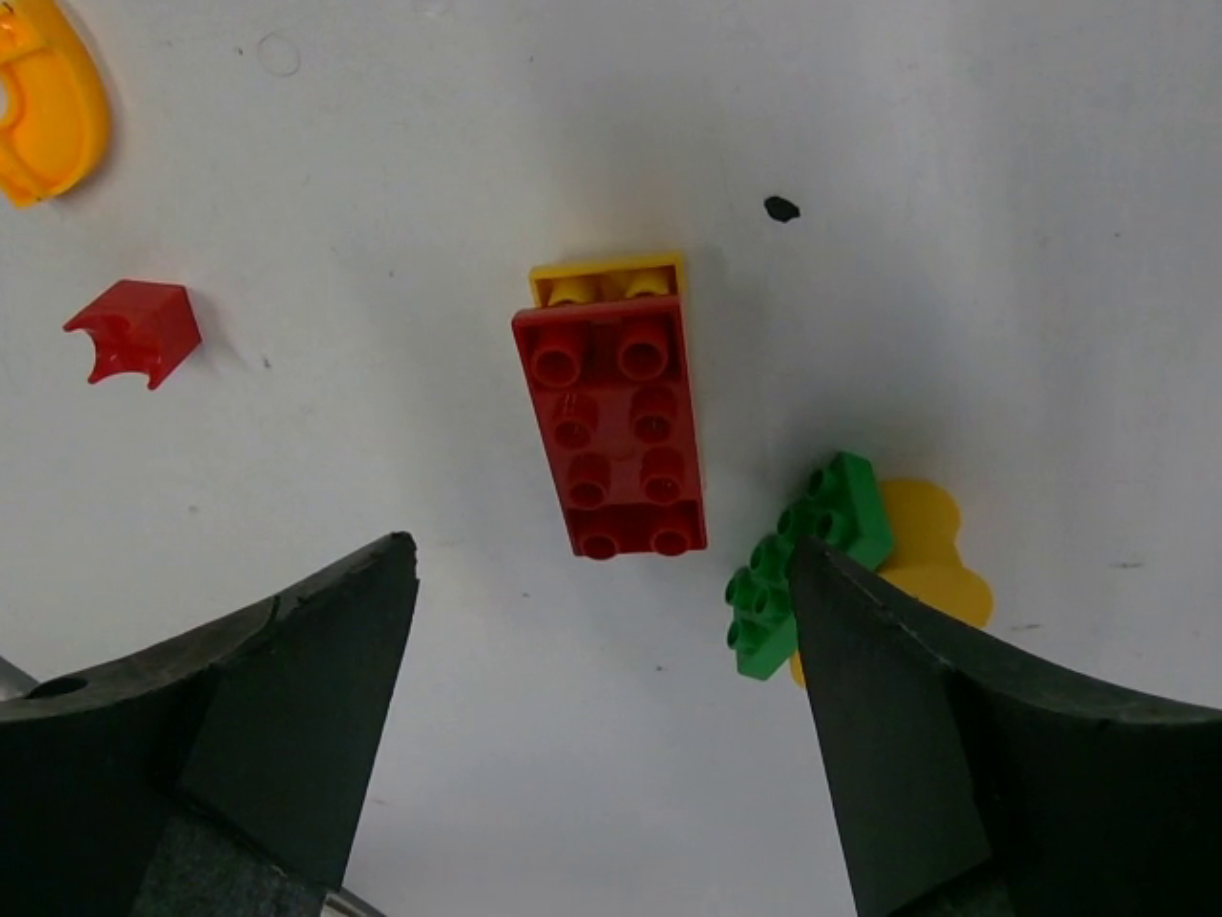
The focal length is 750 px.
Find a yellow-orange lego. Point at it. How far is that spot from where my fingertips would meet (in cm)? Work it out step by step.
Where the fingertips would meet: at (599, 547), depth ~ 14.9 cm
Yellow-orange lego: at (646, 276), depth ~ 15.0 cm
Forward = object depth - fingertip depth = 15.0 - 14.9 = 0.1 cm
Right of the fingertips ~ 0.9 cm
Down from the fingertips ~ -5.4 cm
Straight-line distance = sqrt(forward**2 + right**2 + down**2) = sqrt(0.1**2 + 0.9**2 + (-5.4)**2) = 5.5 cm
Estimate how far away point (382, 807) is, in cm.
36.0
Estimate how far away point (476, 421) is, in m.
0.20
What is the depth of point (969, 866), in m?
0.07
